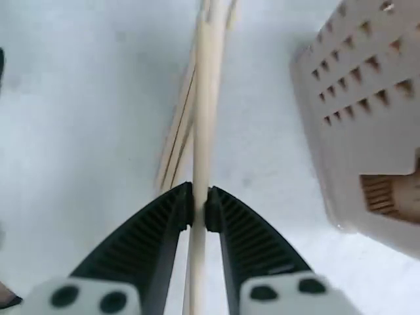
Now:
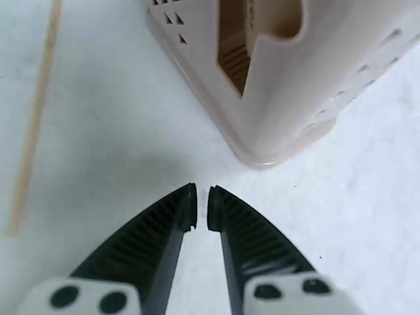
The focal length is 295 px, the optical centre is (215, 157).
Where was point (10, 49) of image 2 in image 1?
[164, 54]
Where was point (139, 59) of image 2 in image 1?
[272, 100]
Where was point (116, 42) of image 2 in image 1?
[257, 77]
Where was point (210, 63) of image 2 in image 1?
[350, 166]
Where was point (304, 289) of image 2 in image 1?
on the gripper
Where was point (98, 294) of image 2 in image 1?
on the gripper
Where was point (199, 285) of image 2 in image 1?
hidden
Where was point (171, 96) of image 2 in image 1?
[290, 144]
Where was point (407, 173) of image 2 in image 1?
out of view
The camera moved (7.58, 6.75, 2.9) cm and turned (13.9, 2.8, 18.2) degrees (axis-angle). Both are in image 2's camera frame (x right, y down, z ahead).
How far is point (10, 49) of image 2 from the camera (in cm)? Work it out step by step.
In image 1: (164, 54)
Lens distortion: small
Corrected for the turn = (164, 54) rotated by (-13.9, -2.8, -18.2) degrees = (134, 150)
Parallax in x = 134 - 10 = 124 px
Pixels from centre = 134 - 215 = -81 px
Depth = (focal length · move right - pixels from centre · move ahead) / parallax = (295 · 7.58 - (-81) · 2.9) / 124 = (2236.1 - (-234.9)) / 124 = 2471 / 124 = 19.9 cm
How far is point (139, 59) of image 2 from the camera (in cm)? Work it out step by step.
In image 1: (272, 100)
Lens distortion: small
Corrected for the turn = (272, 100) rotated by (-13.9, -2.8, -18.2) degrees = (247, 159)
Parallax in x = 247 - 139 = 108 px
Pixels from centre = 247 - 215 = 32 px
Depth = (focal length · move right - pixels from centre · move ahead) / parallax = (295 · 7.58 - 32 · 2.9) / 108 = (2236.1 - 92.8) / 108 = 2143.3 / 108 = 19.8 cm
